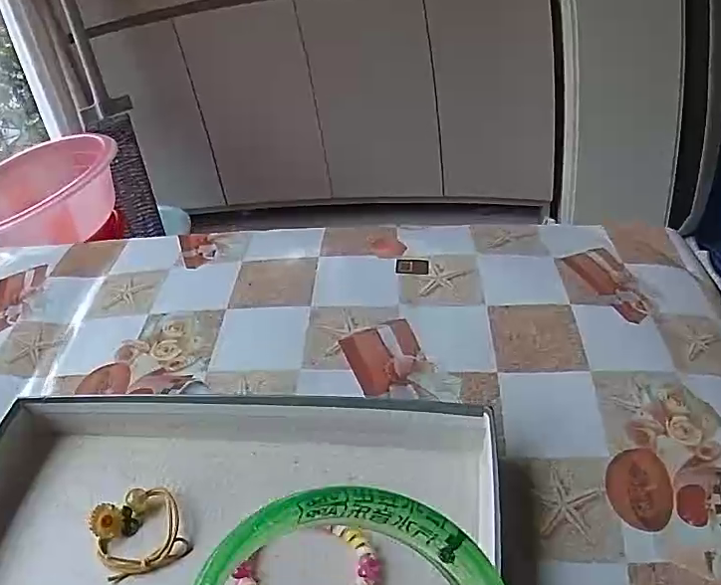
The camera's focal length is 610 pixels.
| far object the point at (348, 551) vs the point at (347, 188) | the point at (347, 188) |
| the point at (600, 178) depth value | 137.4 cm |
| lens-to-point at (499, 346) distance | 40.4 cm |
